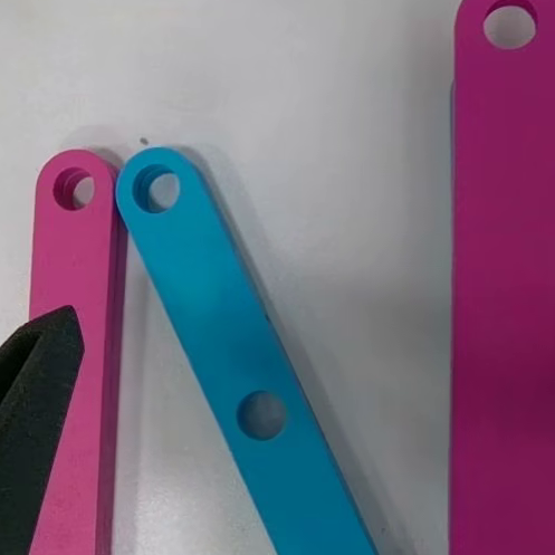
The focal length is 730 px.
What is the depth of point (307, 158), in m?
0.149
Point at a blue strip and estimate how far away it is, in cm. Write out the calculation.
Pixel: (286, 465)
Edges: (227, 440), (307, 403)
Span in pixels = √((307 − 227)² + (440 − 403)²) = 88 px
Actual span ≈ 1.8 cm
Distance = focal length × actual span ÷ span in pixels = 730 × 1.8 ÷ 88 = 14.9 cm
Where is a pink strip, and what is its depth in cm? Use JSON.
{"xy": [509, 79], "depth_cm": 13.0}
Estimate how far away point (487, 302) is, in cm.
13.0
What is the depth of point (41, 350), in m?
0.109
